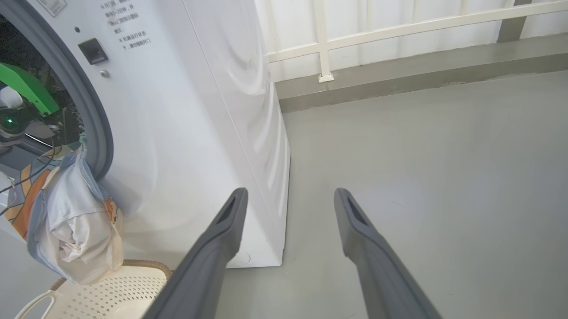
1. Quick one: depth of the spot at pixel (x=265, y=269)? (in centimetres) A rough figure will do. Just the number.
45
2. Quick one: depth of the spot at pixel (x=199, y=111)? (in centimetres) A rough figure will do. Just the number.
22
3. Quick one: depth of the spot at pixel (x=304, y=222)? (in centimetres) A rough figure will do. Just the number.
52
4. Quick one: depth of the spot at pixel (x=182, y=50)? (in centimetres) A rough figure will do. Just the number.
19
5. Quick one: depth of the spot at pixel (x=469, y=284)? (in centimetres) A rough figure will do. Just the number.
35
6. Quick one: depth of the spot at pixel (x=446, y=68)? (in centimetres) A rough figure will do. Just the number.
82
